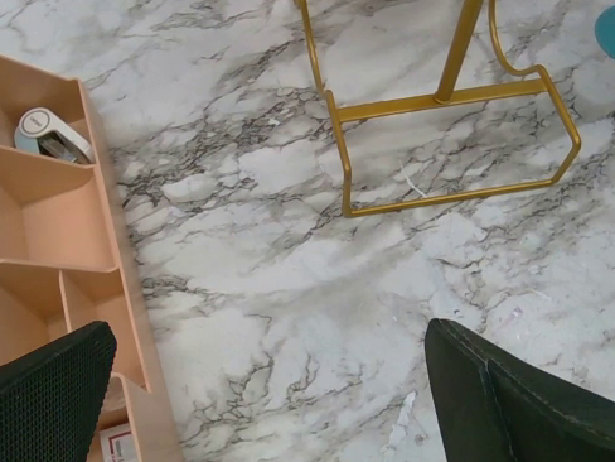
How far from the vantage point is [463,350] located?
11.9 centimetres

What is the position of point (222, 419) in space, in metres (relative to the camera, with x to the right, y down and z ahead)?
(-0.051, 0.113, 0.320)

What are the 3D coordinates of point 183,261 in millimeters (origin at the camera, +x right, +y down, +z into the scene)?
(-85, 21, 371)

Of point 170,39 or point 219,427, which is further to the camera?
point 170,39

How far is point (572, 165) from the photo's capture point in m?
0.40

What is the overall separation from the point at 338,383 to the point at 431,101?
0.19 metres

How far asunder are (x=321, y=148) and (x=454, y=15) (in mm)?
176

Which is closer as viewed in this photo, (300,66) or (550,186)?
(550,186)

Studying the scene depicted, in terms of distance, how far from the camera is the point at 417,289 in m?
0.36

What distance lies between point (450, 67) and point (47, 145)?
0.929ft

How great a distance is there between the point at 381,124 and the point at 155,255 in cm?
19.3

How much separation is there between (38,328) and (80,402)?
0.746 feet

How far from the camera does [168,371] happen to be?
335mm

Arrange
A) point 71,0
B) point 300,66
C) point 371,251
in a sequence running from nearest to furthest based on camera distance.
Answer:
point 371,251
point 300,66
point 71,0

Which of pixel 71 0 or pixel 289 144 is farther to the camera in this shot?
pixel 71 0

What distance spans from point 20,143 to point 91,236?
0.10 m

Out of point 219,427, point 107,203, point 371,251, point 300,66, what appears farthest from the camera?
point 300,66

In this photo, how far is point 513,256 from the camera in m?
0.36

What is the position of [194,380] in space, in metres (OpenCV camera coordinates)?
(-0.070, 0.093, 0.331)

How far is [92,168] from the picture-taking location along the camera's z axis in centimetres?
36.0

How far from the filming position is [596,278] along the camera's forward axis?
355 mm

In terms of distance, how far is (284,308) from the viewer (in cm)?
35.2

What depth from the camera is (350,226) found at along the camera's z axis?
1.245 feet
